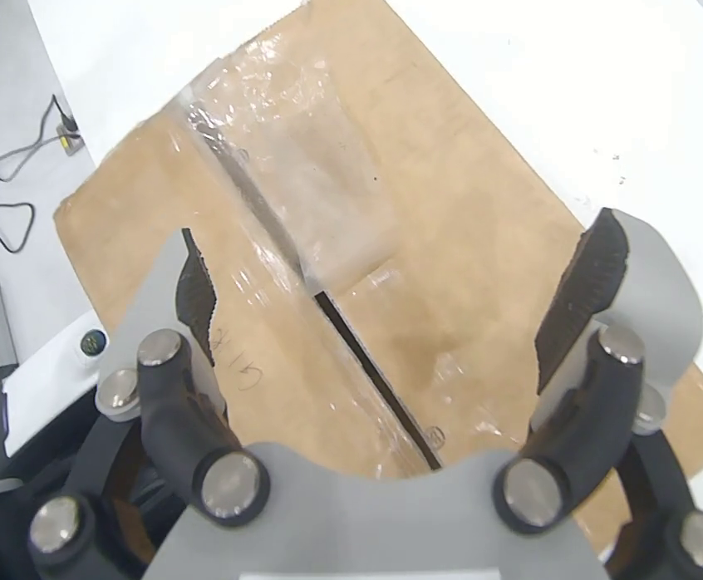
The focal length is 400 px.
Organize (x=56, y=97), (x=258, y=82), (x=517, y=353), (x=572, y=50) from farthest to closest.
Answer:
(x=56, y=97) → (x=572, y=50) → (x=258, y=82) → (x=517, y=353)

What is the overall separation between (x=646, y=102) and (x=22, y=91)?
1.685 m

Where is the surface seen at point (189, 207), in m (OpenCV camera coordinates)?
(-0.092, -0.046, 0.226)

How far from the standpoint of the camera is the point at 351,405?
208mm

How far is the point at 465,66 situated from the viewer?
0.337m

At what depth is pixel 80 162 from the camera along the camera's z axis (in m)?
1.176

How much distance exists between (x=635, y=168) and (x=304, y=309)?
303mm

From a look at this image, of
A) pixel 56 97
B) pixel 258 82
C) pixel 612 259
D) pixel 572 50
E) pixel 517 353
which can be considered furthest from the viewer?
pixel 56 97

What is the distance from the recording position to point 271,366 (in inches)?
8.59

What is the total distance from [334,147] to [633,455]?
0.584ft

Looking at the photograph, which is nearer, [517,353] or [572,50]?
[517,353]

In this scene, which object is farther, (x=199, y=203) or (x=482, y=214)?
(x=199, y=203)

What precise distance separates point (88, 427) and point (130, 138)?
0.787 meters

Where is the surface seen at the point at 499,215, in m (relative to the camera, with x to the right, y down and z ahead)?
(0.070, -0.035, 0.185)

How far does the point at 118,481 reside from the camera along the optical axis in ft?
0.272

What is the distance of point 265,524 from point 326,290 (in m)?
0.149

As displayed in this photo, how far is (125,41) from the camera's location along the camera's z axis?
17.05 inches

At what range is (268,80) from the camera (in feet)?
0.687

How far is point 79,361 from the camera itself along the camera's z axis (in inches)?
30.03

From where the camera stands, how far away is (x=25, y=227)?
1.229 meters

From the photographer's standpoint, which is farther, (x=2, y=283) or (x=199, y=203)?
(x=2, y=283)

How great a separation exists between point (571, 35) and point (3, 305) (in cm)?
158.1

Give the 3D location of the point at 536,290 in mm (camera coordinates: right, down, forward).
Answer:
(85, 1, 182)
